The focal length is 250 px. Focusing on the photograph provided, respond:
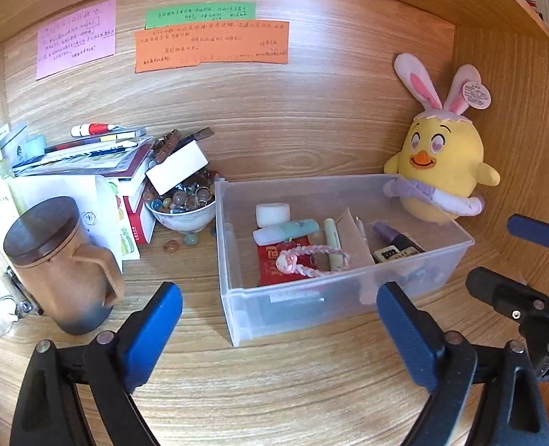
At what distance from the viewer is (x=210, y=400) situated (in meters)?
0.161

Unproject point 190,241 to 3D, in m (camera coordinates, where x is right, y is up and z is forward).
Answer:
(-0.107, -0.024, 0.308)

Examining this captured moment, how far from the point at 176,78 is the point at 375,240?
0.346 metres

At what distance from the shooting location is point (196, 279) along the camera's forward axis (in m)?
0.268

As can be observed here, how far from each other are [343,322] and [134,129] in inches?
13.18

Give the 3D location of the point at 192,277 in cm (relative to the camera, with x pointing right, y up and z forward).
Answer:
(-9.2, -6.2, 26.9)

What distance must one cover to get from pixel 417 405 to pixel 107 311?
30.3cm

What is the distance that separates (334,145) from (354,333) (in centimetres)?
28.7

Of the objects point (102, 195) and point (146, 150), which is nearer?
point (102, 195)

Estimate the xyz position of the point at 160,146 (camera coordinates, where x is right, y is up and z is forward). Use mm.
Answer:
(-156, 103, 307)

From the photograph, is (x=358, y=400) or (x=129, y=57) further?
(x=129, y=57)

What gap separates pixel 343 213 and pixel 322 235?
0.043 metres

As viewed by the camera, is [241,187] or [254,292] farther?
[241,187]

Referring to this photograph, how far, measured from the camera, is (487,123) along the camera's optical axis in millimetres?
283

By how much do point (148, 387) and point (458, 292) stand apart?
1.140 ft

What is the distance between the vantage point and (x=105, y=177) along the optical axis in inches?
8.54

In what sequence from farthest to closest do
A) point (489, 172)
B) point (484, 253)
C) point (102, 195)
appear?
point (484, 253)
point (489, 172)
point (102, 195)

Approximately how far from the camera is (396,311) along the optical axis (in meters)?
0.089

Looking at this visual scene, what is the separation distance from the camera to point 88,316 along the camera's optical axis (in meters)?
0.182

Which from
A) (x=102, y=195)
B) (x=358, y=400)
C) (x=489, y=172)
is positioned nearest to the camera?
(x=358, y=400)

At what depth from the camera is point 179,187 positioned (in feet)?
1.007

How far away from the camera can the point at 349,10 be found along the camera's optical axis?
0.258 meters

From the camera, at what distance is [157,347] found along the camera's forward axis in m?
0.081
